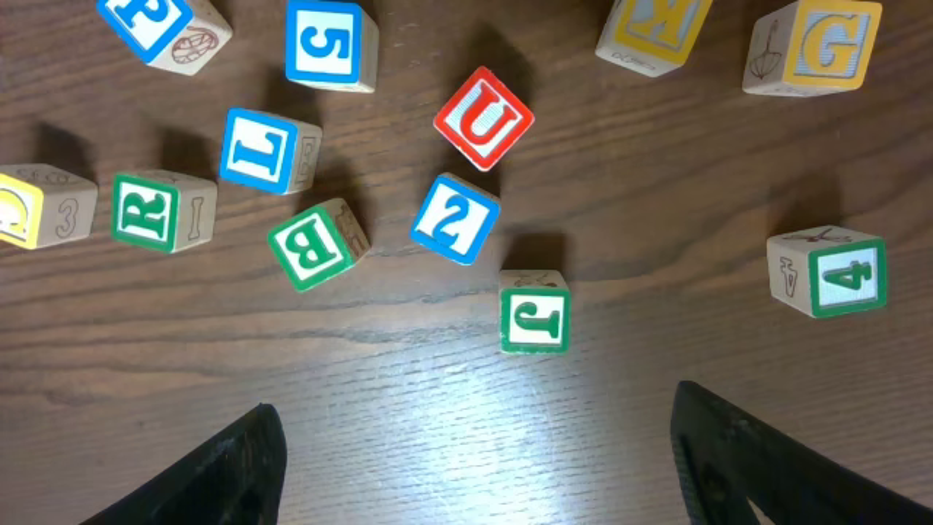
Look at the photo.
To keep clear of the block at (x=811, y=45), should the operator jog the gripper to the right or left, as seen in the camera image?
left
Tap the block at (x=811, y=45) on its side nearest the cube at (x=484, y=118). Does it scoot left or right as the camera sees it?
right
